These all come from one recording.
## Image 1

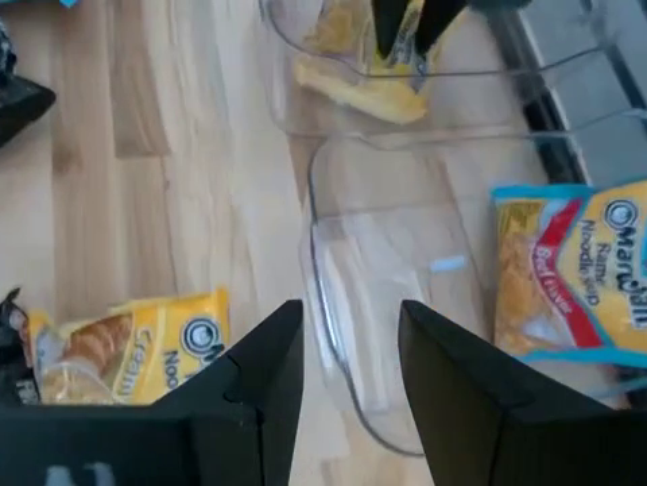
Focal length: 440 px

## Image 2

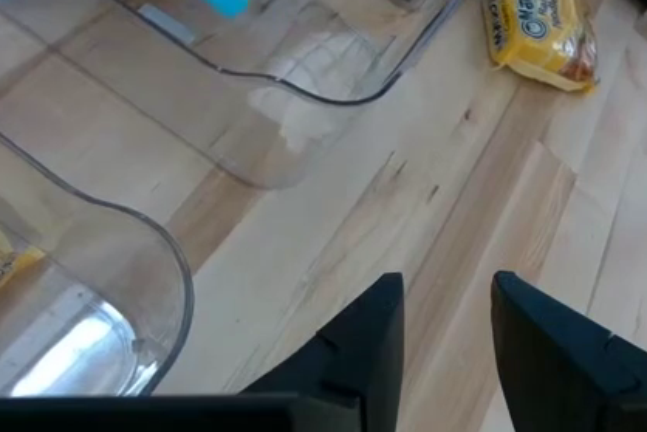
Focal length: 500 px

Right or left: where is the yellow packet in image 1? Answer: Left.
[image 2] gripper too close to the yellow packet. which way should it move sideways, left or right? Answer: Left.
